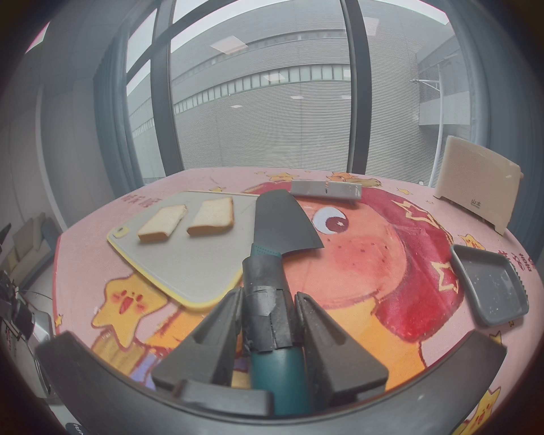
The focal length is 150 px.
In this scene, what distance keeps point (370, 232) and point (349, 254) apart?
5.4cm

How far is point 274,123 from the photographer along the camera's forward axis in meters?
0.753

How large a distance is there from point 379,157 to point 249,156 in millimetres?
761

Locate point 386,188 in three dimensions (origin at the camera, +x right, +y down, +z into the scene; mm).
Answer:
(276, -70, 295)

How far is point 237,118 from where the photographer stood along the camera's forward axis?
81.0 centimetres

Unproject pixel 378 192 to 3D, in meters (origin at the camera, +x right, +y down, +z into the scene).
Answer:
(0.231, -0.055, 0.273)

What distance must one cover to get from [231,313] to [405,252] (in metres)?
0.176

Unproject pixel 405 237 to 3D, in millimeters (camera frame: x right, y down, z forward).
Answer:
(166, 24, 144)

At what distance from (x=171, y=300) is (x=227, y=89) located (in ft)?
3.608

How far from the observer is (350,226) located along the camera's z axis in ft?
0.569

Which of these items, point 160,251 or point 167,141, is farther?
point 167,141

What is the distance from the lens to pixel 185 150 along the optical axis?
3.612ft

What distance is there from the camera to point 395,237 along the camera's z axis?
14.7 cm

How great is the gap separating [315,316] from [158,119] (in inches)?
59.28

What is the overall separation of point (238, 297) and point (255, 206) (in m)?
0.157

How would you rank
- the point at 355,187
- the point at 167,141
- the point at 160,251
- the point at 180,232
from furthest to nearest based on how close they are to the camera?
the point at 167,141, the point at 355,187, the point at 180,232, the point at 160,251

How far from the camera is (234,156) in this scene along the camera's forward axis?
954 mm

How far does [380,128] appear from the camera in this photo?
54.4cm

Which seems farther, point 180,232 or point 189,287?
point 180,232

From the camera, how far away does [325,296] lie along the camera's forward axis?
0.327 ft

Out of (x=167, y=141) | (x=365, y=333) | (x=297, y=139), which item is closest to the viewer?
(x=365, y=333)

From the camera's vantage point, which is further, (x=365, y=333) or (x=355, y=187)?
(x=355, y=187)

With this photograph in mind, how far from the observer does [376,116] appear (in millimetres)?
527
